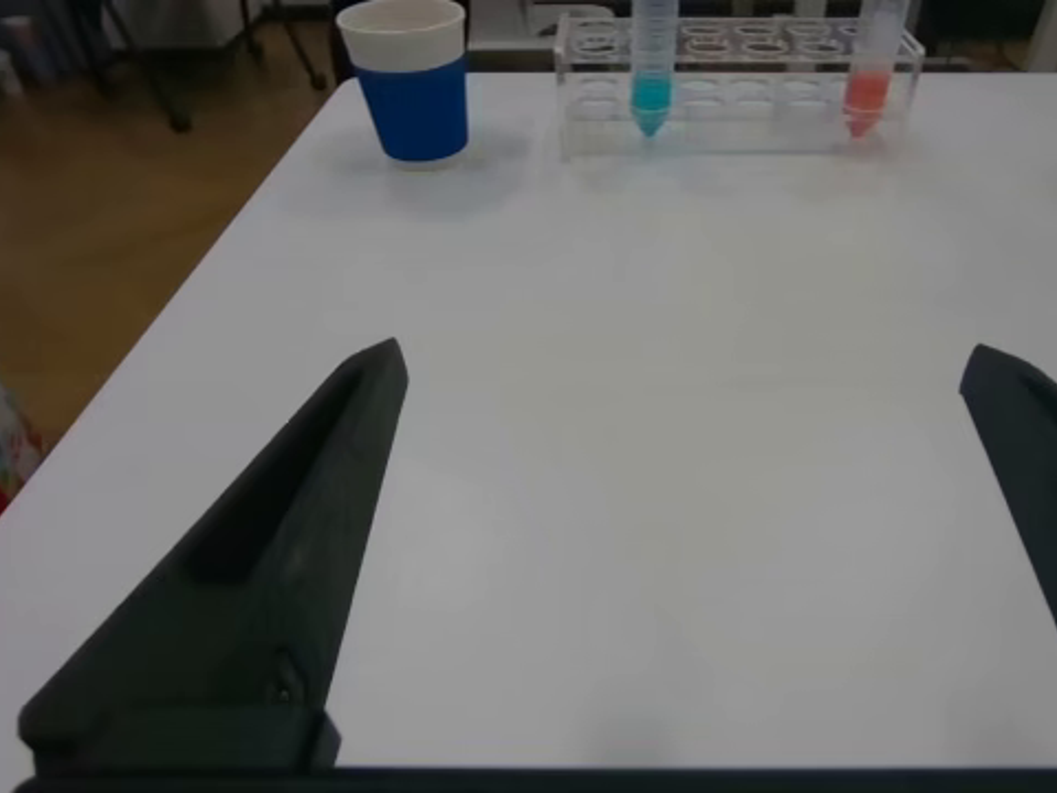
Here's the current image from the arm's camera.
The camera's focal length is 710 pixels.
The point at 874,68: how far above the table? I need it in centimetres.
Relative to the table, the height of the point at 874,68 is 5.9 cm.

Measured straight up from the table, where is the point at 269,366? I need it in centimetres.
The point at 269,366 is 0.0 cm above the table.

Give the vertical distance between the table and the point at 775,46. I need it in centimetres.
Measured up from the table, the point at 775,46 is at 5.3 cm.

